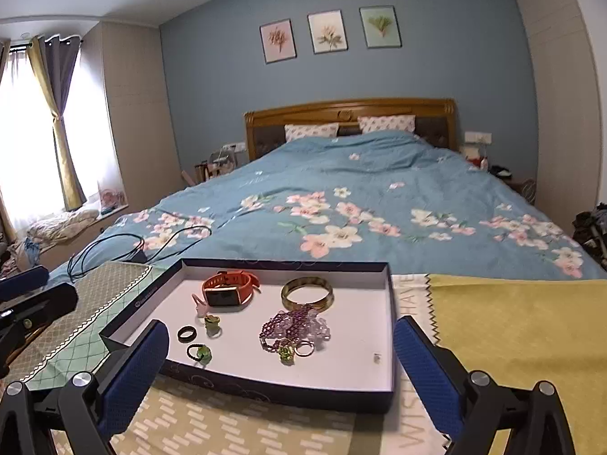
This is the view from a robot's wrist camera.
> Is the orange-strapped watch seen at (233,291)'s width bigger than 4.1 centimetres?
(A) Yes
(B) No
A
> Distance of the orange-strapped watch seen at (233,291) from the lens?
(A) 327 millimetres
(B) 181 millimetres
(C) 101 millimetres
A
